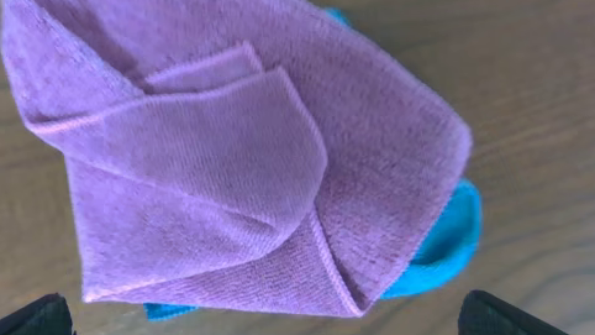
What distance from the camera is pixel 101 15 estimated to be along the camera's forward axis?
20.5 centimetres

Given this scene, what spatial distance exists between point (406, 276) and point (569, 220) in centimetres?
10.6

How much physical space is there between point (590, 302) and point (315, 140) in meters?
0.170

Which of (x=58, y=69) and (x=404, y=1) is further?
(x=404, y=1)

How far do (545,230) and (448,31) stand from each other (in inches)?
4.86

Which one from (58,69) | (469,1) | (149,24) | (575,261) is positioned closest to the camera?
(58,69)

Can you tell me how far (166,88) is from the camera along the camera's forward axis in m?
0.198

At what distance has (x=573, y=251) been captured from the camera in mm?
226

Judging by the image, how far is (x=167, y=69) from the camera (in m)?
0.200

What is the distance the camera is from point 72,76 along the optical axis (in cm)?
18.4

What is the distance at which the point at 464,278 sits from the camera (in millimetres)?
219

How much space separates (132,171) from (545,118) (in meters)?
0.226

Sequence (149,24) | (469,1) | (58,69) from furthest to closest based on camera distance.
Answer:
(469,1) → (149,24) → (58,69)

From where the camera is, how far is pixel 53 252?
0.204m

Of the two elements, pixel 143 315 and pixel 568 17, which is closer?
pixel 143 315

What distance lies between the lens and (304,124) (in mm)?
191

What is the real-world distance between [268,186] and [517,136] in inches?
5.88

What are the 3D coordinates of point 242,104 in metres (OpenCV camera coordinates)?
(-0.027, -0.031, 0.195)

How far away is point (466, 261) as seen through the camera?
0.191 meters

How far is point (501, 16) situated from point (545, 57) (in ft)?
0.112

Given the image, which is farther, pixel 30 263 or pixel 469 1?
pixel 469 1

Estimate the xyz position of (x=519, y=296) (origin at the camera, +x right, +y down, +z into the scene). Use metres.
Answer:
(0.116, 0.068, 0.220)

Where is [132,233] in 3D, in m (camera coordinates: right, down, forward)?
(-0.079, 0.031, 0.184)
